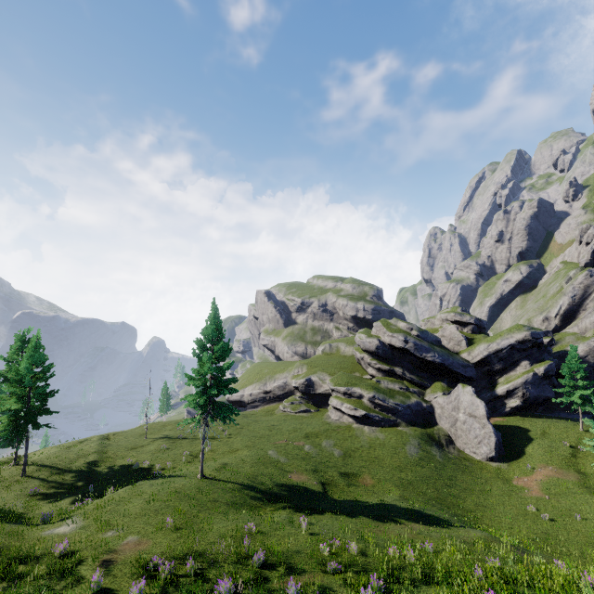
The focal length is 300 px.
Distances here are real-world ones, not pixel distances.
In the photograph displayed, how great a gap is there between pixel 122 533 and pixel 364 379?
1505 inches

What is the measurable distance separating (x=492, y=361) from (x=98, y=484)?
52464 mm

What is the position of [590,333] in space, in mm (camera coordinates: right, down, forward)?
(48557, 6060, 49094)

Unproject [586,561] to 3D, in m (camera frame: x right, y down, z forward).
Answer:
(20.88, 19.07, 21.45)

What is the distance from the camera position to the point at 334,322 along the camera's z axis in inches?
3031

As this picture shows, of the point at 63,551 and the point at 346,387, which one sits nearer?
the point at 63,551

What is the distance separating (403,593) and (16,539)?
2044cm

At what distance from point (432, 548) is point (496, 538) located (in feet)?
21.4

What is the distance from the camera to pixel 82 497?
24.5 meters

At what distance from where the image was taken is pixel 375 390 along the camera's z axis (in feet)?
145

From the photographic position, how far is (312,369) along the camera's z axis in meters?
55.7

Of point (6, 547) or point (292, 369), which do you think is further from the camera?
point (292, 369)

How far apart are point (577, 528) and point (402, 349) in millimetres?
26222

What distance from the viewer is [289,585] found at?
12484 millimetres

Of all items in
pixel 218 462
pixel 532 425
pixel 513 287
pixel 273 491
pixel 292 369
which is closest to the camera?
pixel 273 491

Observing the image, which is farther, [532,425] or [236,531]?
[532,425]

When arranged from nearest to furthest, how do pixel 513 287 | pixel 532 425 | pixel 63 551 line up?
pixel 63 551
pixel 532 425
pixel 513 287

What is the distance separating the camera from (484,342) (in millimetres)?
47781

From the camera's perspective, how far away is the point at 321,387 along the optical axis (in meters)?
52.2

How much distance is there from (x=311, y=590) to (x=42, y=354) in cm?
3017

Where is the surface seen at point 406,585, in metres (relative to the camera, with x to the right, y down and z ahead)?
(4.88, 12.89, 13.28)

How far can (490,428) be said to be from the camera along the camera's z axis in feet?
122

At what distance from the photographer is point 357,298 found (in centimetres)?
7606
